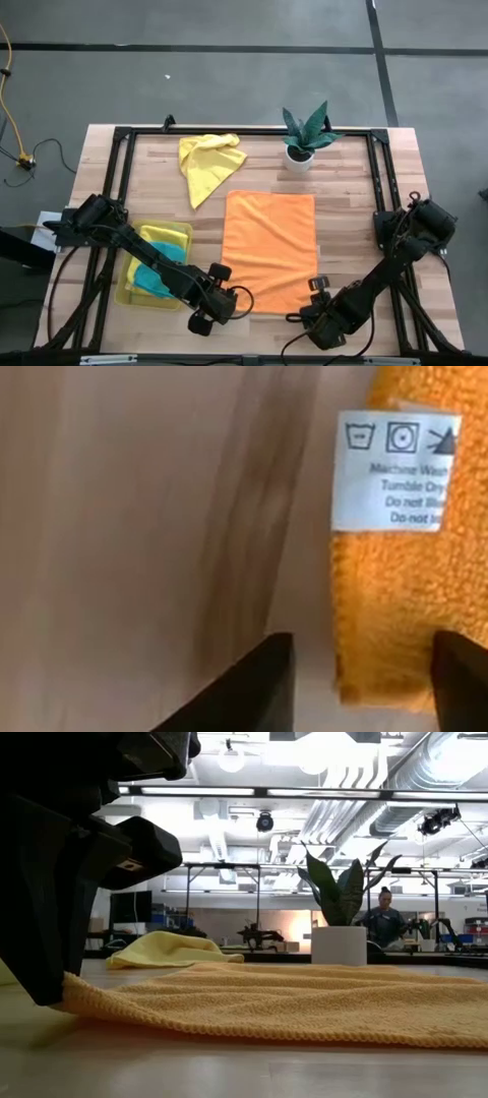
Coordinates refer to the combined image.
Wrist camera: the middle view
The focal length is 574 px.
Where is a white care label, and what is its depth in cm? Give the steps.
Location: (395, 469)
Edges: (395, 412), (395, 531)
Size in pixels = 531 − 412 = 119 px
Real size ≈ 2.1 cm
Depth = focal length × real size / size in pixels = 574 × 2.1 / 119 = 10.1 cm
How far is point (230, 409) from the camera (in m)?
0.100
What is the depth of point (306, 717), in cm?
11.0
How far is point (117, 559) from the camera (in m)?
0.103
